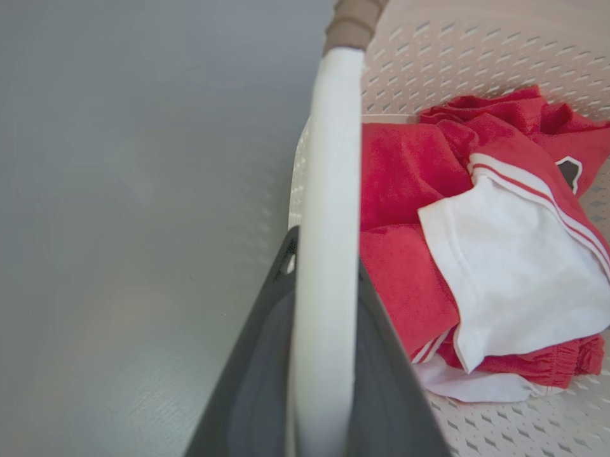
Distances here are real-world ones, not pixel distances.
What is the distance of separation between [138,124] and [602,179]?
30.7 cm

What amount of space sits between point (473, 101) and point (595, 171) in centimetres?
9.9

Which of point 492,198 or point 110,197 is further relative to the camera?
point 110,197

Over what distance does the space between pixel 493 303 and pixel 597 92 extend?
0.14 m

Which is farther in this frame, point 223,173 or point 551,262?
point 223,173

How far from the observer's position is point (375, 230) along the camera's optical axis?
0.14 m

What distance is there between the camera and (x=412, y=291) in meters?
0.14

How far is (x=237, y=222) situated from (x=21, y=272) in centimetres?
11.8

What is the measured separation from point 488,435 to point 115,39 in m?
0.30

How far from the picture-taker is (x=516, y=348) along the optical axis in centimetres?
16.6

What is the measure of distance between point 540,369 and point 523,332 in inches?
1.29

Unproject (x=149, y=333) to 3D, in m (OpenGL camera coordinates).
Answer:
(-0.093, -0.063, -0.185)

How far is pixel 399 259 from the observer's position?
0.14m

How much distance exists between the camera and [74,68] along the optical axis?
0.16m

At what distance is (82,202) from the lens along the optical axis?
168 mm

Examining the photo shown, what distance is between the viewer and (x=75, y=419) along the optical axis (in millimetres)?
174

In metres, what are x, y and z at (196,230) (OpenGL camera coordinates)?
(-0.066, -0.001, -0.189)

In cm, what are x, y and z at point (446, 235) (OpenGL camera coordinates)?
(6.4, -0.3, -14.0)

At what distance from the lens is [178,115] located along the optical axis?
0.594ft

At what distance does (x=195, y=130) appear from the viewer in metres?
0.18
